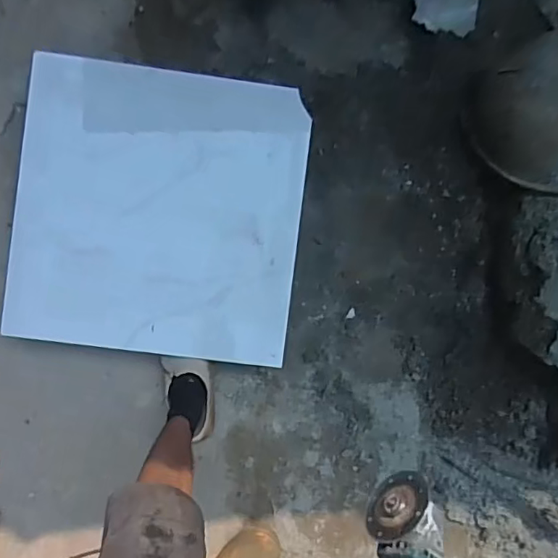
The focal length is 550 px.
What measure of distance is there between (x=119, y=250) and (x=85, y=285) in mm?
103

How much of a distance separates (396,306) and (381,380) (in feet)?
0.56

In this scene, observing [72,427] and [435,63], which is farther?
[435,63]

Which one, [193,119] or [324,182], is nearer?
[193,119]

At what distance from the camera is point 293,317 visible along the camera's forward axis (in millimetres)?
1258

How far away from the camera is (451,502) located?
4.038 feet

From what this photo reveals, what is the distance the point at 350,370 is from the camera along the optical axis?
4.118 ft

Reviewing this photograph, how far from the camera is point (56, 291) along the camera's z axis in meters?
1.11

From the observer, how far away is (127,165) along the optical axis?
1140 mm

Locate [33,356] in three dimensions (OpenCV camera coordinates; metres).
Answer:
(-0.539, 0.169, 1.169)

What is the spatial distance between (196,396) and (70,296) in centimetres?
33.4

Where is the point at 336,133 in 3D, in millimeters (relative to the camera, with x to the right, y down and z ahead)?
(125, -319, 1281)

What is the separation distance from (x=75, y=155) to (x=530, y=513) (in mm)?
1220

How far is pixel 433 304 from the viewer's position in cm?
127.7

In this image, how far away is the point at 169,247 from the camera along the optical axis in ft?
3.79

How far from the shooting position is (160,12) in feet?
4.17

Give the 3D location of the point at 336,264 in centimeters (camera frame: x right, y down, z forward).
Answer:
(12.9, -2.9, 128.5)

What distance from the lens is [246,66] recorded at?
49.95 inches

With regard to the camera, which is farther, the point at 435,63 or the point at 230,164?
the point at 435,63

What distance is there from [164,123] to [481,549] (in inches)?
45.41

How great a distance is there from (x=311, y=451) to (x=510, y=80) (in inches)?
33.26
